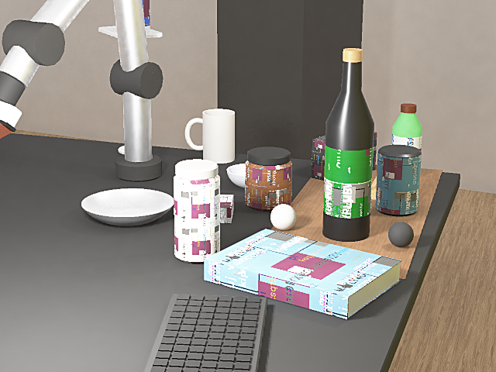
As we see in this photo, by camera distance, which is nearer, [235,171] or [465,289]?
[235,171]

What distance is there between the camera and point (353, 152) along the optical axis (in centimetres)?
155.1

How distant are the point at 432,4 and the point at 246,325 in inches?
128.90

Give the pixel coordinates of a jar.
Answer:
[196,210]

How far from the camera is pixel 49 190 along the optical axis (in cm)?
185.1

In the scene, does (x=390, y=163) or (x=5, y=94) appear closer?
(x=5, y=94)

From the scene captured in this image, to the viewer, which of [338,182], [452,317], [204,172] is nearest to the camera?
[204,172]

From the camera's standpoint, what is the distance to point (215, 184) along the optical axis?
147.6 cm

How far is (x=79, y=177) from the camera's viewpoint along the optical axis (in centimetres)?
193.4

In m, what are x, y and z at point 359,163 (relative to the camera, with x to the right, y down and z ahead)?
(0.174, -0.036, 1.559)

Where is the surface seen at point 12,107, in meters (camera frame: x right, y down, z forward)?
(-0.368, -0.123, 1.562)

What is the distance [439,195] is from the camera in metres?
1.838

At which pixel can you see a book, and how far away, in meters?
(304, 272), 1.386 meters

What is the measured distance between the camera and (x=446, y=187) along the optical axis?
188.4 centimetres

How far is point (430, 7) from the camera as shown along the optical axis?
4297mm

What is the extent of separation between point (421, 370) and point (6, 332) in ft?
5.775

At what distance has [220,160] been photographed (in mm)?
2031

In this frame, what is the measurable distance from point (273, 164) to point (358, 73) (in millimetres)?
251

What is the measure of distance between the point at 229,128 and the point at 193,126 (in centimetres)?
295.3
